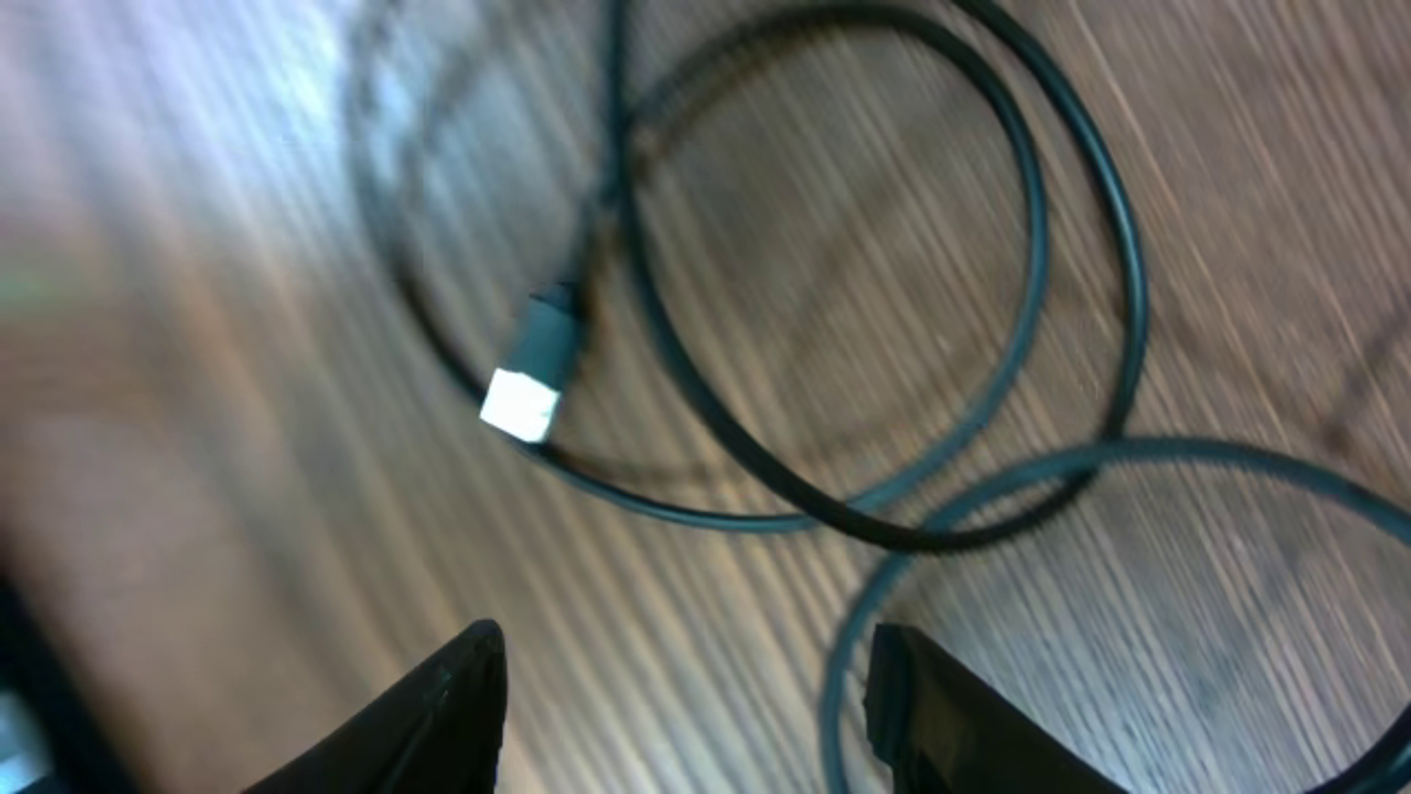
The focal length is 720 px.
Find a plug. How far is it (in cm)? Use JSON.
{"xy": [532, 378], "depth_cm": 15.8}
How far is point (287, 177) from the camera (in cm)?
16.8
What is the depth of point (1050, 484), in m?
0.14
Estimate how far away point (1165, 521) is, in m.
0.13
